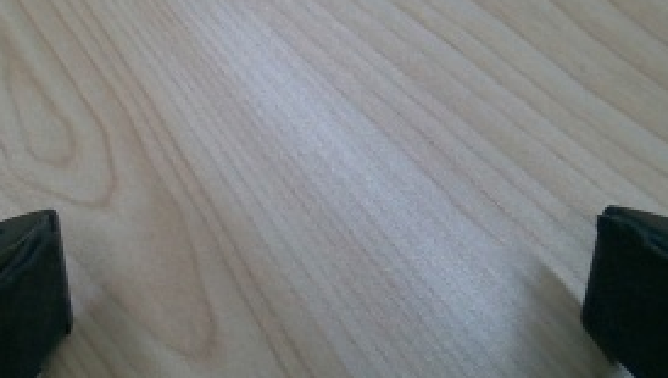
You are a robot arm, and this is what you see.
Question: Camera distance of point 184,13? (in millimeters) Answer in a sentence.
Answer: It's about 126 mm away.

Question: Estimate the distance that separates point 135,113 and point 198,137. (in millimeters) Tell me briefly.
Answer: About 16 mm apart.

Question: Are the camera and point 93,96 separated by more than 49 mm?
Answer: yep

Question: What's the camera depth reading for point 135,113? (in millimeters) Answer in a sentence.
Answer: I'd estimate 112 mm.

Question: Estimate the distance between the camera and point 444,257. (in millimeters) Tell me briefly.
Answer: Looks like 104 mm.

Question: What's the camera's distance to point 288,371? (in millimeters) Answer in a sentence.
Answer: The camera is 91 mm from point 288,371.

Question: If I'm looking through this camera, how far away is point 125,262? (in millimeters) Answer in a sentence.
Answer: It's roughly 96 mm from the lens.

